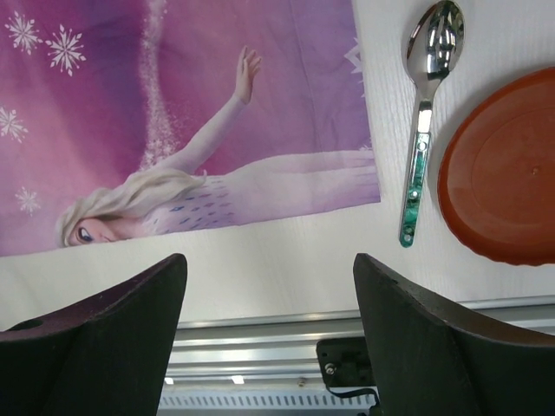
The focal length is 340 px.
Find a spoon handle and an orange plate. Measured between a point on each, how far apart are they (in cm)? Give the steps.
Spoon handle: at (422, 112), depth ≈ 28.8 cm
Orange plate: at (496, 182), depth ≈ 30.4 cm
Gap in the image plane ≈ 9.4 cm
Depth gap = 30.4 - 28.8 = 1.6 cm
Distance = √(gap in the image plane² + depth gap²) = √(9.4² + 1.6²) = 9.5 cm
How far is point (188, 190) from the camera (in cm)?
35.4
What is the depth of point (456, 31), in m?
0.248
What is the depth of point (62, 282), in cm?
44.6
